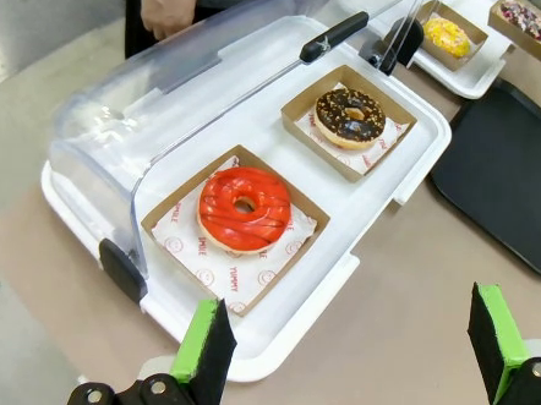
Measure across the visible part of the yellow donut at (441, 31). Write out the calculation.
Real span ≈ 9.2 cm
Opposite edges: (425, 22), (469, 49)
Span in pixels = √((469 - 425)² + (49 - 22)²) = 52 px
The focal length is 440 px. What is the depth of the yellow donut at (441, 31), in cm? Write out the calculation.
Depth = focal length × real span / span in pixels = 440 × 9.2 / 52 = 77.8 cm
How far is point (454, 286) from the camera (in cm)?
50.0
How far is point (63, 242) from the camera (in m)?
0.390
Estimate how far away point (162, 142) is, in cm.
28.8
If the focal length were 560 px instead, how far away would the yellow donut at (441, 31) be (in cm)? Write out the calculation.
Depth = focal length × real span / span in pixels = 560 × 9.2 / 52 = 99.1 cm
